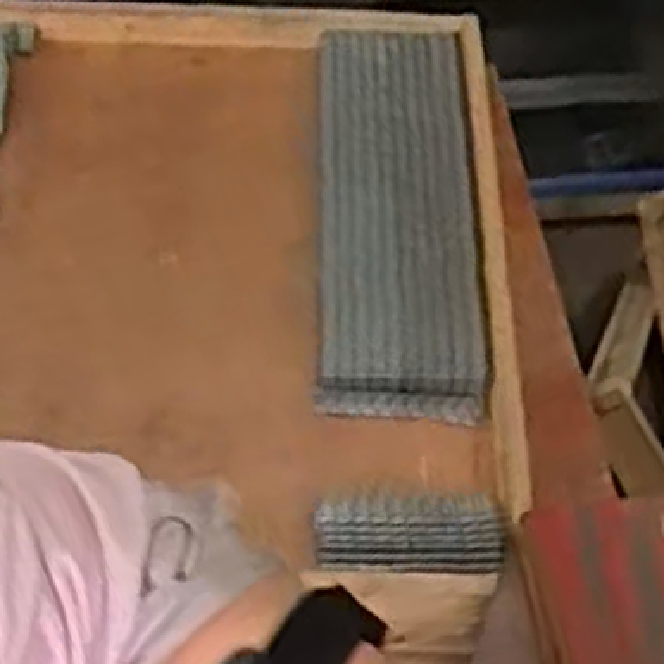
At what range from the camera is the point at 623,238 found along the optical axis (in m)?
1.260

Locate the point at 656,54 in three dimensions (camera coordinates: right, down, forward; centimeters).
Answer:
(36.9, -31.4, 154.6)

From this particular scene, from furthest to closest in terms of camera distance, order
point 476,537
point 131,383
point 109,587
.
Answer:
point 131,383 > point 476,537 > point 109,587

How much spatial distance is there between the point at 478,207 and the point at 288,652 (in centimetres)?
39.4

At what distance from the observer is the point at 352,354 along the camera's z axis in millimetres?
664

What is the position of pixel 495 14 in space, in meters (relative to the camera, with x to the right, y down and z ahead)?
(0.201, -0.389, 1.668)

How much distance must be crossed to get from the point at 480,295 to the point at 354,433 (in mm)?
98

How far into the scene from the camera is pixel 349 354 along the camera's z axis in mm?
664

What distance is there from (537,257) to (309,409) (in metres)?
0.248

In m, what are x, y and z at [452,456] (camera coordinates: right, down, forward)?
(0.059, 0.060, 0.639)

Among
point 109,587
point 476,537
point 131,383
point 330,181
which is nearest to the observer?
point 109,587

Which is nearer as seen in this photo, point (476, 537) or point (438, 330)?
point (476, 537)

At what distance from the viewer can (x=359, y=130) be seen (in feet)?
2.467

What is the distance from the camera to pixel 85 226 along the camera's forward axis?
74.5 cm

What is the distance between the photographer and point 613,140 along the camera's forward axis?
160.9cm

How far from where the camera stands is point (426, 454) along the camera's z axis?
2.099 feet

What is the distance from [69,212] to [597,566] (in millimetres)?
429

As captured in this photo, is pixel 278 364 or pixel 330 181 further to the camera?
pixel 330 181

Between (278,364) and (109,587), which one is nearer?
(109,587)

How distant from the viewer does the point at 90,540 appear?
34.0cm

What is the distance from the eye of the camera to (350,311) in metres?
0.684

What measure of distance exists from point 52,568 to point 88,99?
521 mm

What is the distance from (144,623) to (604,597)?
0.544ft
